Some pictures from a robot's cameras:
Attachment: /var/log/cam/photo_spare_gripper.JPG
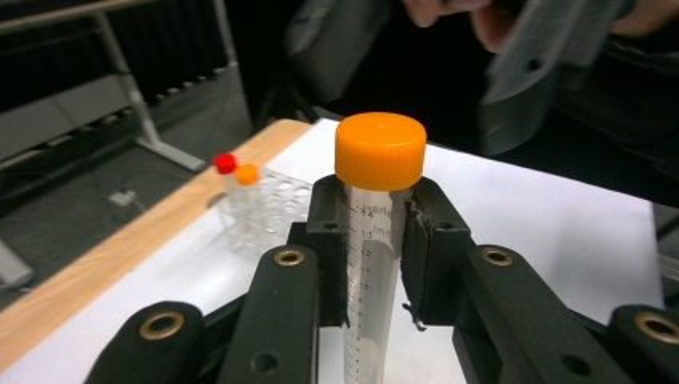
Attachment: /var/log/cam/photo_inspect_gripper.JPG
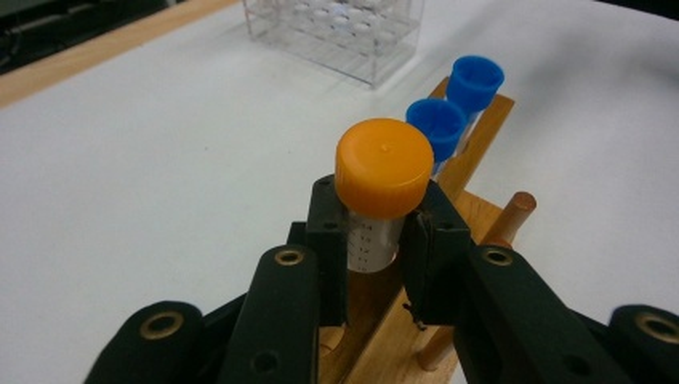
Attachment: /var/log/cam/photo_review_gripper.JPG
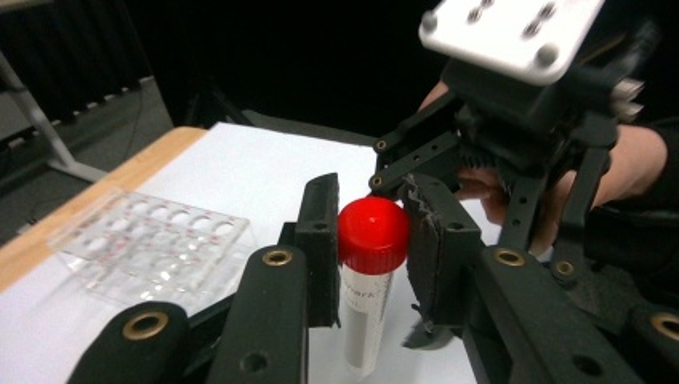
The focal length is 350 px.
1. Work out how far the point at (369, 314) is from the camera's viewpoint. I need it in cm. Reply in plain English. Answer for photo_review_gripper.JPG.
11.3 cm, roughly.
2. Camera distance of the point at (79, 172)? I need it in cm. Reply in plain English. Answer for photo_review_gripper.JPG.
Roughly 151.3 cm.
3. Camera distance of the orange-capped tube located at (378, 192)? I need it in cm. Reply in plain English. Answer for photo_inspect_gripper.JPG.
Its depth is about 6.6 cm.
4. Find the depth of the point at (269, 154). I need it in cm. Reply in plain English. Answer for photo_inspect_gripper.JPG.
Looks like 25.8 cm.
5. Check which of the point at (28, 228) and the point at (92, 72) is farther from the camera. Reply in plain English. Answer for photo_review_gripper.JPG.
I think the point at (92, 72).
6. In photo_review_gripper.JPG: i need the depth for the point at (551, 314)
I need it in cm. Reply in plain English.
Looks like 5.5 cm.
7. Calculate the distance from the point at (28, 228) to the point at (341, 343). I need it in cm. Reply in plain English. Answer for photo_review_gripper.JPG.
Around 156.5 cm.
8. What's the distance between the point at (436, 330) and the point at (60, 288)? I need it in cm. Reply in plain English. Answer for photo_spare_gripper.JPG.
The distance is about 41.9 cm.
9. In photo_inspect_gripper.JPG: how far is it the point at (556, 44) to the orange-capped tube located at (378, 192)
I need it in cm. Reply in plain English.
approx 40.4 cm
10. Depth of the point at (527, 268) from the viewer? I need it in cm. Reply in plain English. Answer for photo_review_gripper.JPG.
6.7 cm.
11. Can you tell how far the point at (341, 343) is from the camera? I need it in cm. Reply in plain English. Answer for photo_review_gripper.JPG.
I'd say 28.5 cm.
